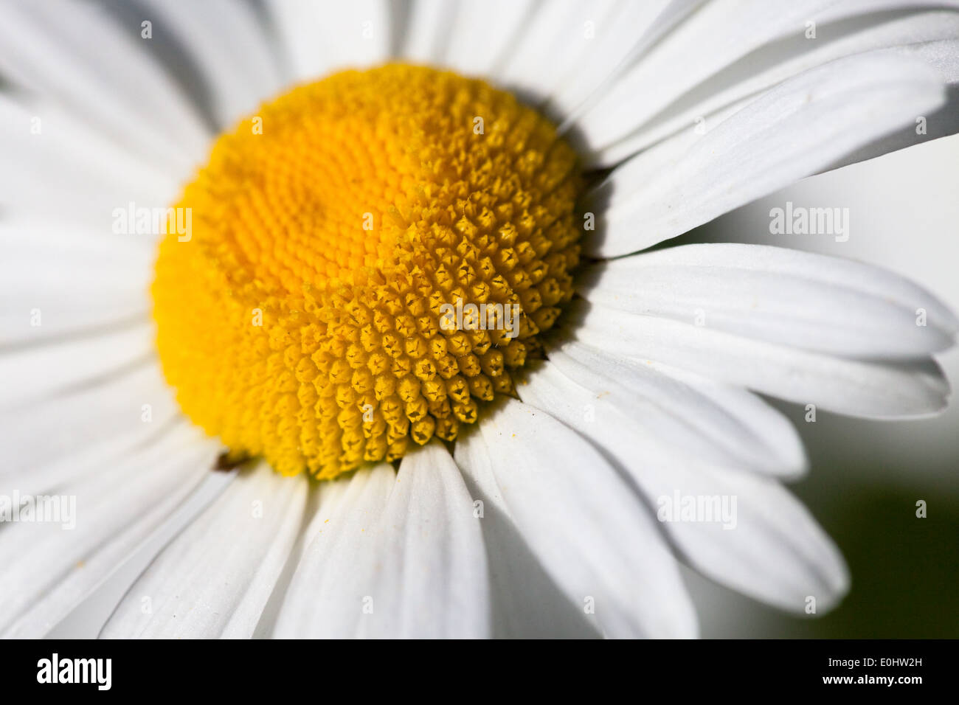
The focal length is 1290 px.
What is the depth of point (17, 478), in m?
0.056
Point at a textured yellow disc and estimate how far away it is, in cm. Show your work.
Pixel: (365, 265)
Opposite edges: (184, 410), (546, 122)
Span in pixels = sqrt((546 - 184)^2 + (410 - 122)^2) = 463 px
True span: about 1.8 cm
Depth = focal length * true span / span in pixels = 1290 * 1.8 / 463 = 5.0 cm
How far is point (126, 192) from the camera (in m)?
0.063
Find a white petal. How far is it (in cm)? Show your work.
Pixel: (769, 364)
Opposite edges: (571, 321), (945, 402)
Span in pixels = sqrt((945 - 571)^2 + (402 - 321)^2) = 383 px
True span: about 1.3 cm
Depth = focal length * true span / span in pixels = 1290 * 1.3 / 383 = 4.4 cm
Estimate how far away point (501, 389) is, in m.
0.048
